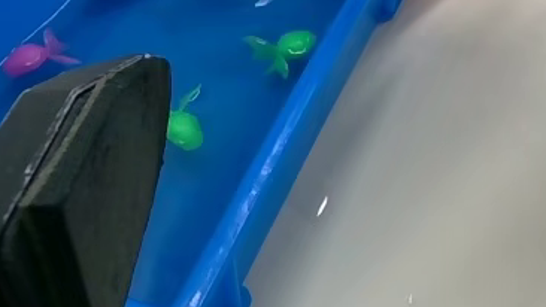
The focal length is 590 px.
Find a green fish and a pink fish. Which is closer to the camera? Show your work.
Green fish: at (294, 46), depth ≈ 34.1 cm
Pink fish: at (29, 55), depth ≈ 31.0 cm
Comparison: 31.0 < 34.1
Closer to the camera: pink fish
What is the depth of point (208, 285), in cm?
19.7
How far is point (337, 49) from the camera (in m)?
0.270
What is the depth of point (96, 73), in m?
0.076
